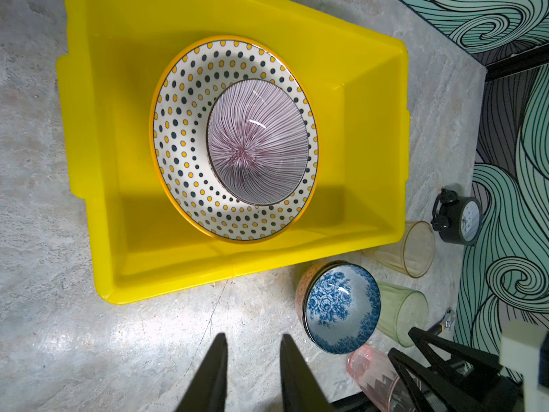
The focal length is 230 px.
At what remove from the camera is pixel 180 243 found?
0.27m

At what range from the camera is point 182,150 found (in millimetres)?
236

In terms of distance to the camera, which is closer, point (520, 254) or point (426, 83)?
point (426, 83)

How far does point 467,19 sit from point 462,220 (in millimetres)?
403

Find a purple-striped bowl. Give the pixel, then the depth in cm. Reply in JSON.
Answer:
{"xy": [258, 142], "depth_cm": 27.0}

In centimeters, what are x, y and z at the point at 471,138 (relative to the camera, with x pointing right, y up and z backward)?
(48.3, 15.5, -62.8)

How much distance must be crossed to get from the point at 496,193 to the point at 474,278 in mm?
218

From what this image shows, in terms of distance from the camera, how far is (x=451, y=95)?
0.57 metres

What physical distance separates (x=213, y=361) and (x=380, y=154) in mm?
345

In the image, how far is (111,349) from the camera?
240mm

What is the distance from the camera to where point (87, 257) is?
0.23 m

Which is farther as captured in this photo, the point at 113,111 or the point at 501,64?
the point at 501,64

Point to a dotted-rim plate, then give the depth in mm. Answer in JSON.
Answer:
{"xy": [178, 142], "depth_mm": 233}

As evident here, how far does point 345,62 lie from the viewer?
32.9cm

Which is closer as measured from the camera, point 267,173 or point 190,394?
point 190,394

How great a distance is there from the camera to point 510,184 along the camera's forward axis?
64.6 centimetres

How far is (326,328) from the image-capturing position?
35.0cm

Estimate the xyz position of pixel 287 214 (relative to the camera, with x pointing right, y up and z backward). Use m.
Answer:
(0.014, -0.011, -0.292)

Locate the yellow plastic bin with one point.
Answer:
(107, 142)

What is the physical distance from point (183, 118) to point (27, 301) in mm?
229
